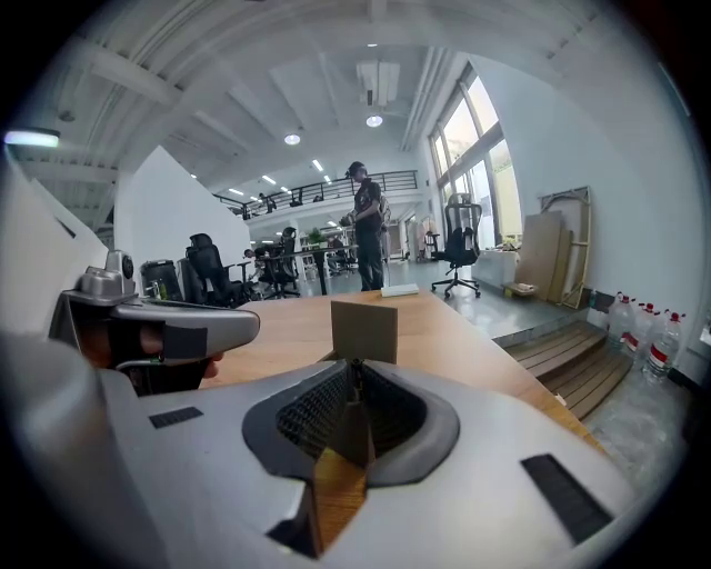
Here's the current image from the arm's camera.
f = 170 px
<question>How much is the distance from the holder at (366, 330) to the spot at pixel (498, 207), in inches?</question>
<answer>They're about 144.7 inches apart.</answer>
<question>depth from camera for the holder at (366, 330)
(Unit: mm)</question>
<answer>172 millimeters or so.</answer>
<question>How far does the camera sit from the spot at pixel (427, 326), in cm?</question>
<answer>The spot at pixel (427, 326) sits about 41.7 centimeters away.</answer>
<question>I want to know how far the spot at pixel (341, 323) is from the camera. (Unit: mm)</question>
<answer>Estimated at 187 millimeters.</answer>
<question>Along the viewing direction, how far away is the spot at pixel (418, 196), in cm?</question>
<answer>About 523.2 centimeters from the camera.</answer>
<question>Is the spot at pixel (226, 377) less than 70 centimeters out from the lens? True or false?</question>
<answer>true</answer>
